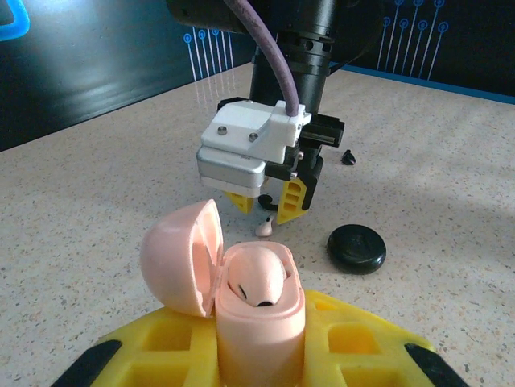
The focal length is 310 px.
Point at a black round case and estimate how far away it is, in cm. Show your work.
Position in the image: (356, 248)
Edges: (327, 249), (385, 249)
Size in the image = 385 - 327 = 58 px
True size ≈ 4.8 cm
Distance from the camera = focal length × true size / size in the image = 310 × 4.8 / 58 = 25.7 cm
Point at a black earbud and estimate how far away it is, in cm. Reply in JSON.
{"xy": [348, 156], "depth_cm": 39.1}
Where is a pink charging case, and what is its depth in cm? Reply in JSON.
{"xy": [258, 311], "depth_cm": 6.3}
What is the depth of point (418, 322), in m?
0.227
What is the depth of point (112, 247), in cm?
30.3
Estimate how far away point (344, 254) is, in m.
0.258
